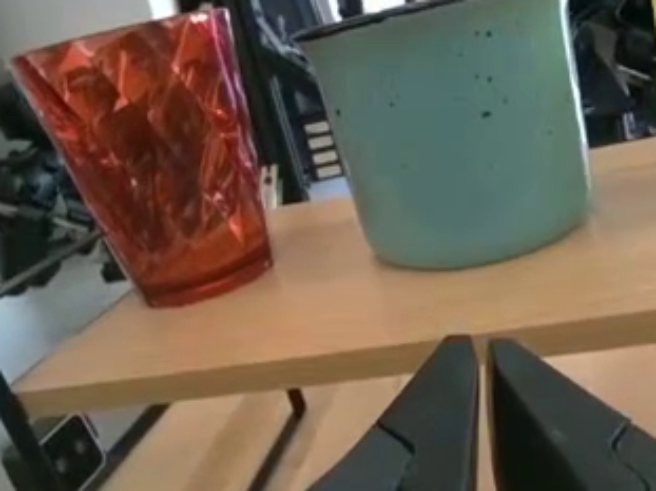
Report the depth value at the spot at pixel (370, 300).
approx. 25.0 centimetres
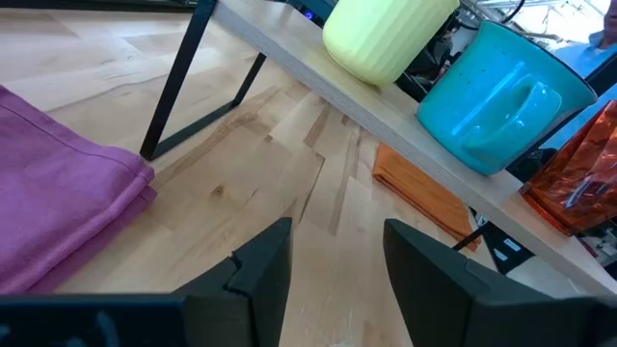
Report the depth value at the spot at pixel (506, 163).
approx. 31.4 centimetres
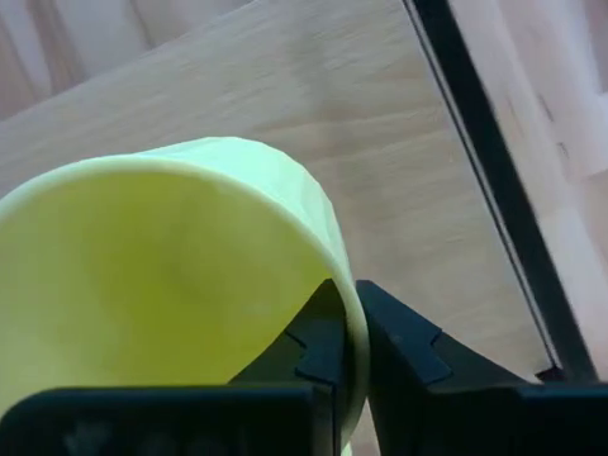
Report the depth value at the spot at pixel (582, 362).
approx. 14.5 centimetres
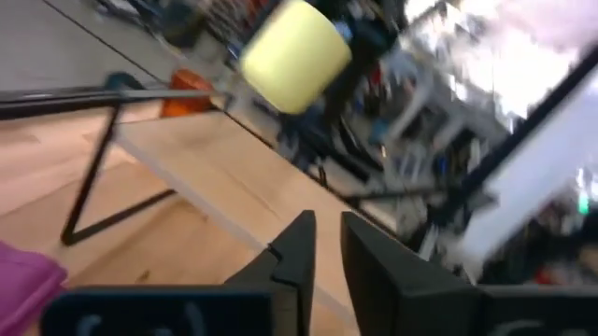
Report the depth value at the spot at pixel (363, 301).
approx. 7.9 centimetres
